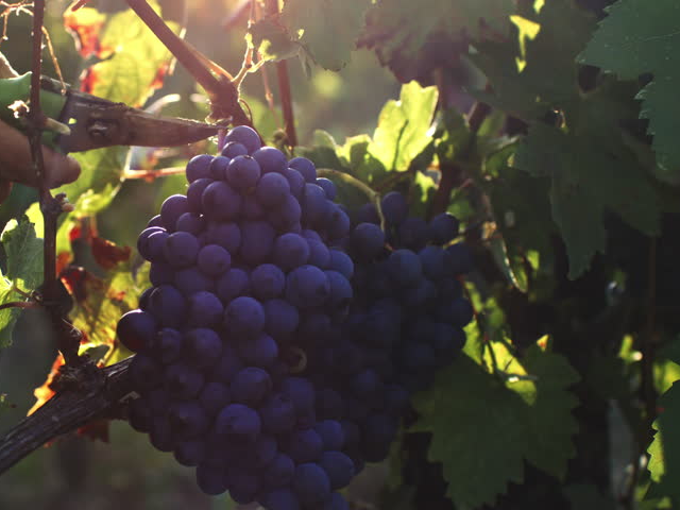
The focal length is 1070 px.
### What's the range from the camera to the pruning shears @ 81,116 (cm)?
46.3 cm

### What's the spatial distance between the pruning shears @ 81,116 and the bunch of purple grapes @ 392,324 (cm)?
16.2 cm

